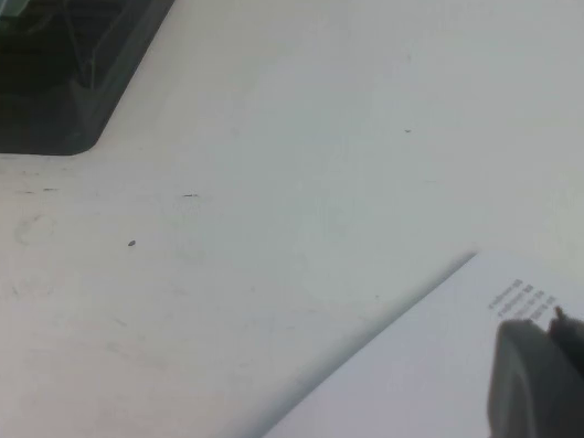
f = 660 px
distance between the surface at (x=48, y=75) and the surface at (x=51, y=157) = 4.9 centimetres.
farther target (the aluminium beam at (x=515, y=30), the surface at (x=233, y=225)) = No aluminium beam in this image.
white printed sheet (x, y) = (x=405, y=409)
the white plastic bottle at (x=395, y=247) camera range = Not in frame.
